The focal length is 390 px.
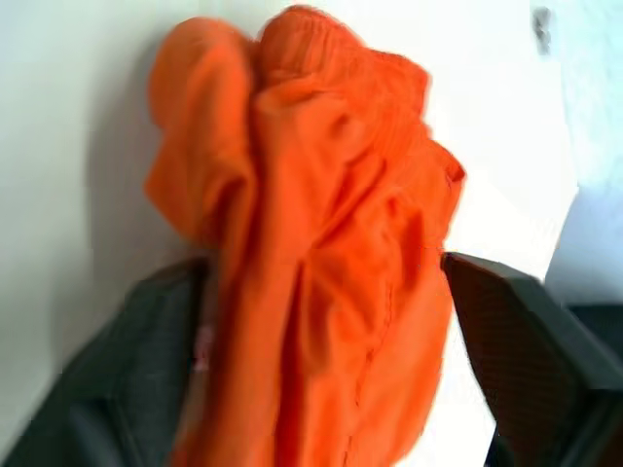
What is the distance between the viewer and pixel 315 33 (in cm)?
9.5

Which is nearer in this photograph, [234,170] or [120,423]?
[120,423]

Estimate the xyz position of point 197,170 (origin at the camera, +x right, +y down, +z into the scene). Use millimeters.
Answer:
(-24, -14, 83)

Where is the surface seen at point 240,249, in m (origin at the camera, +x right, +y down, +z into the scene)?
(-0.014, 0.003, 0.081)

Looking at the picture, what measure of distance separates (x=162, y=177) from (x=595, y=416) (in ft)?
0.30

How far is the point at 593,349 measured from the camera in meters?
0.06

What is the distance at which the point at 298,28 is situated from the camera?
0.10 metres

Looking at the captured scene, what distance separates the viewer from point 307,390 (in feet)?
0.27

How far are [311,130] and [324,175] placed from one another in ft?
0.03

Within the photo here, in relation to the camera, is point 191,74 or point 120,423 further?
point 191,74

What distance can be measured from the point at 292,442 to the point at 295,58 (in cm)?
9.0

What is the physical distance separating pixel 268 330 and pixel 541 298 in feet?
0.17

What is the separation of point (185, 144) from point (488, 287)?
0.07m

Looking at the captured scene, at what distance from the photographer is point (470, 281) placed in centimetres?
8.9

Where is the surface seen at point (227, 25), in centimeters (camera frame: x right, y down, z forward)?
(-2.0, -5.3, 9.7)

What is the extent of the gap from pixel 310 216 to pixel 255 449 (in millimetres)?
51

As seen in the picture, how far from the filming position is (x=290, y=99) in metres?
0.09

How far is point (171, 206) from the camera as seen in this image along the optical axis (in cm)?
9.0

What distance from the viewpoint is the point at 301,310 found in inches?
3.41

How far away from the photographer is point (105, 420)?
0.187 feet
